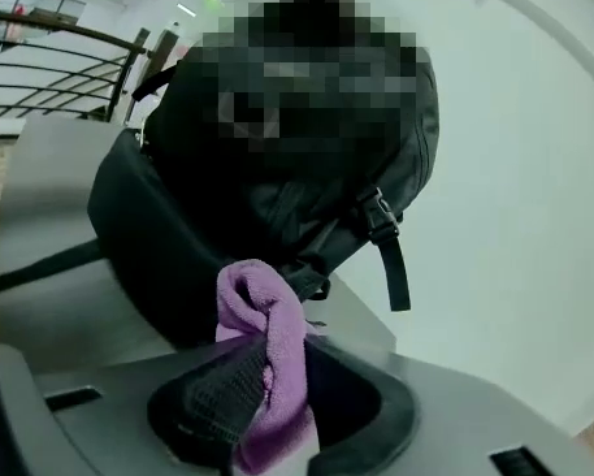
[request] From where this photo was taken, how far away is the spot at [358, 115]? [centimeters] Just the number.
[reply] 14.7
[request] From where this photo was taken, how far away is the spot at [211, 100]? [centimeters] Just the number.
[reply] 13.2
[request] From where this photo was taken, how far away is the spot at [436, 198]? [centimeters] Just the number.
[reply] 53.8
[request] From where this photo was taken, how far away is the spot at [177, 203]? [centimeters] Just the number.
[reply] 18.1
